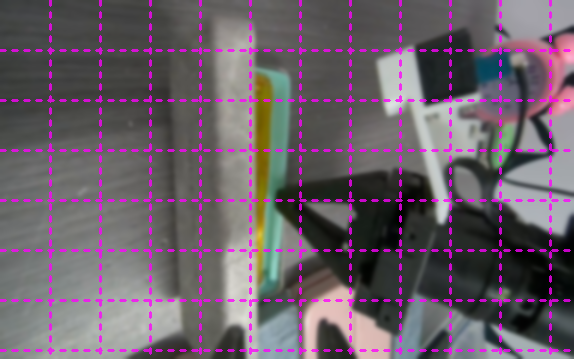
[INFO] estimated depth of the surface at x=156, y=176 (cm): 16.9
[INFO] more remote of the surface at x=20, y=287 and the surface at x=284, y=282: surface at x=284, y=282
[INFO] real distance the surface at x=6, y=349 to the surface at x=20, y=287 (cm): 2.9
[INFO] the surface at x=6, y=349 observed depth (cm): 13.1
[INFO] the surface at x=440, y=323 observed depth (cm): 50.8
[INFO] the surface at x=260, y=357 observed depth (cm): 19.7
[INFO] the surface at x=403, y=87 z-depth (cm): 15.0
